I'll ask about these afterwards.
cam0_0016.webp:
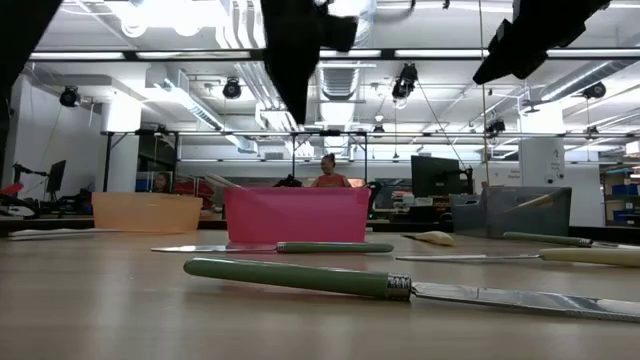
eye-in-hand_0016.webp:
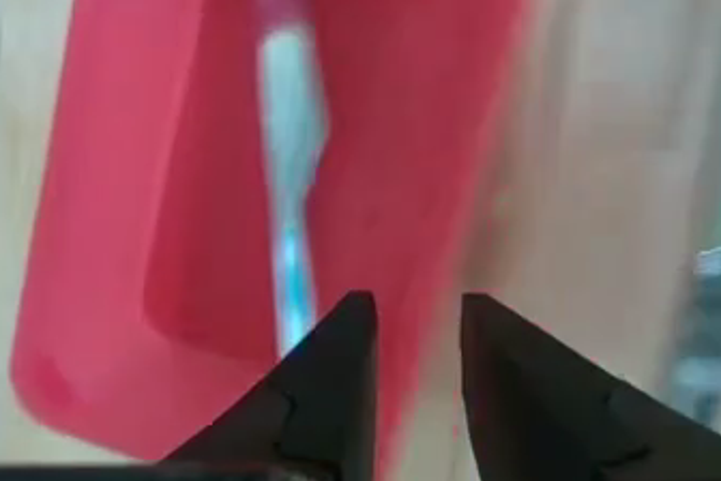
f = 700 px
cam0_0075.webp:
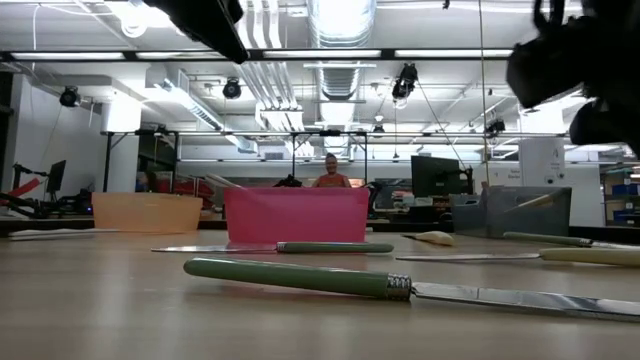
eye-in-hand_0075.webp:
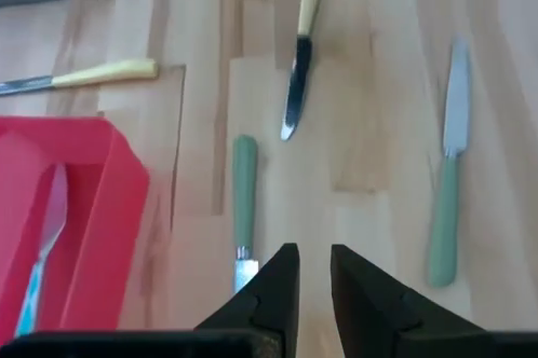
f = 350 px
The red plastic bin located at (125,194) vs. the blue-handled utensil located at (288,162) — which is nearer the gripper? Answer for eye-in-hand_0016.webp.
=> The closer one is the blue-handled utensil.
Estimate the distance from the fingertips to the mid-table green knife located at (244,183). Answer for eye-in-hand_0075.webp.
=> Distance is 18.5 centimeters.
